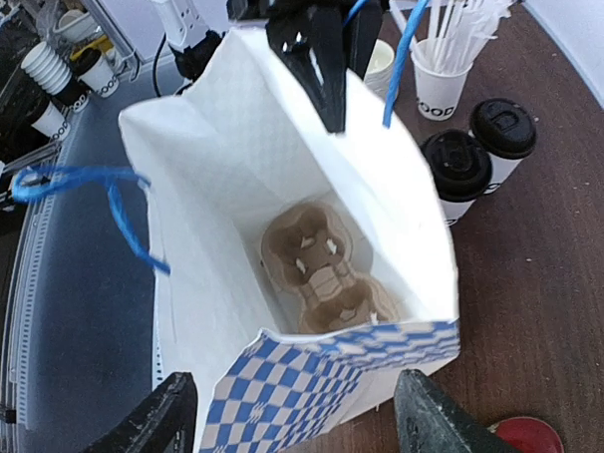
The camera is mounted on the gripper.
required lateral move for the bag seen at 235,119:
Left.
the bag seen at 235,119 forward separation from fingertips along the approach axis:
8.8 in.
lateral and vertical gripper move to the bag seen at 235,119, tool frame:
Left: 1.9 in, up: 1.8 in.
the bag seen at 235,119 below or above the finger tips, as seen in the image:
Above.
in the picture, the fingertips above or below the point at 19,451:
Above.
